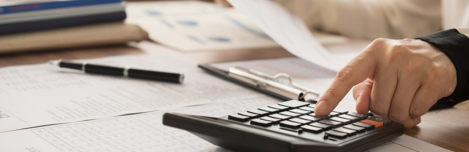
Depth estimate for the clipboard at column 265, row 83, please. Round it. 20 inches
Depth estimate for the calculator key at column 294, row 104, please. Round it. 16 inches
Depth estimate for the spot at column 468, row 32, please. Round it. 18 inches
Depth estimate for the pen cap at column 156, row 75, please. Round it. 21 inches
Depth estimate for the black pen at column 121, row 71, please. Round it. 21 inches
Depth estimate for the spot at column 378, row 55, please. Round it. 17 inches
